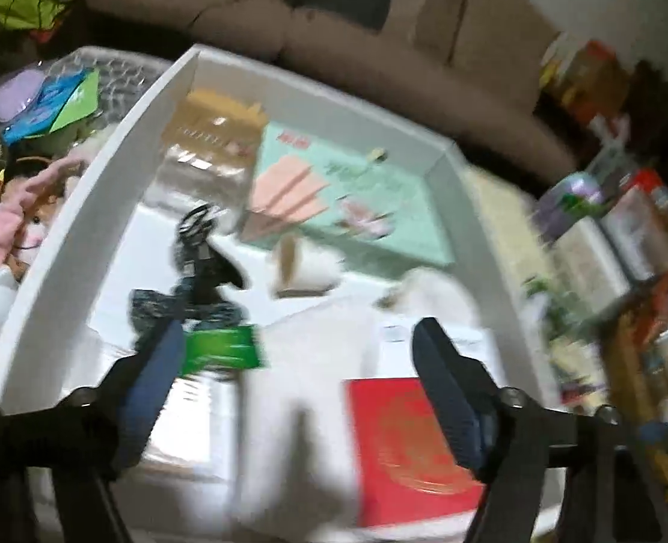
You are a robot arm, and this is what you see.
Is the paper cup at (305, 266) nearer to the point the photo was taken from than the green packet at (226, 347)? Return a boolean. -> false
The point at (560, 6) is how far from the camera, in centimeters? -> approx. 138.4 cm
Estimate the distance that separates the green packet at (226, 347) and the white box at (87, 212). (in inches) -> approx. 4.4 in
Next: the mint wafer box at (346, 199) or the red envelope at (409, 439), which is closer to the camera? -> the red envelope
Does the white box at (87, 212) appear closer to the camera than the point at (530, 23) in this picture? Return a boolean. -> true
